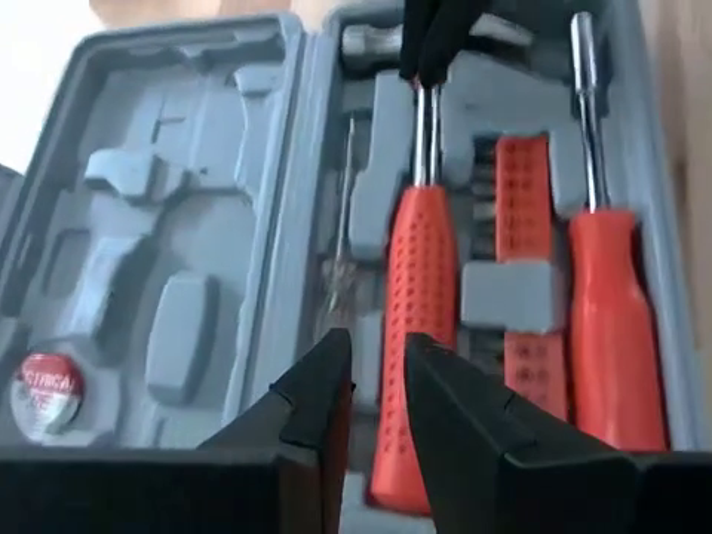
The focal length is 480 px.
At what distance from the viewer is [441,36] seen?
0.539 ft

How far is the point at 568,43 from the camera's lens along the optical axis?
0.19 meters

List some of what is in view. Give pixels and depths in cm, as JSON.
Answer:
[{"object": "red bit holder", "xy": [522, 254], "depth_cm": 16.6}, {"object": "round red sticker", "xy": [48, 389], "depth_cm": 17.9}]

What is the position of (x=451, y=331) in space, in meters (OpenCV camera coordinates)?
(0.031, 0.021, 0.159)

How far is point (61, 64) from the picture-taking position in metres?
0.28

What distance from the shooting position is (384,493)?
0.14 metres

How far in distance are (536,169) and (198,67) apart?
165mm

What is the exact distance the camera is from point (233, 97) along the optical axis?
0.22 m

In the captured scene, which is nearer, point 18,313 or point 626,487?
point 626,487

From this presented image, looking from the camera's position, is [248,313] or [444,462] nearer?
[444,462]

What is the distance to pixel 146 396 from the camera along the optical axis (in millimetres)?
177

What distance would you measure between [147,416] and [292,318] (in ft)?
0.23

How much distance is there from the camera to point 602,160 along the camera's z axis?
172 millimetres

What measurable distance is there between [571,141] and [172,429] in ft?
0.58

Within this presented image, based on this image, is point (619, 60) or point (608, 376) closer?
point (608, 376)

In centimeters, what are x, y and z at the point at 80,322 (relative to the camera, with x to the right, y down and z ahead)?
(-11.2, 2.3, 18.8)

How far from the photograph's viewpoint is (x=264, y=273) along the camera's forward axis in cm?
17.5

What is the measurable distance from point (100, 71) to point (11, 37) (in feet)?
0.37
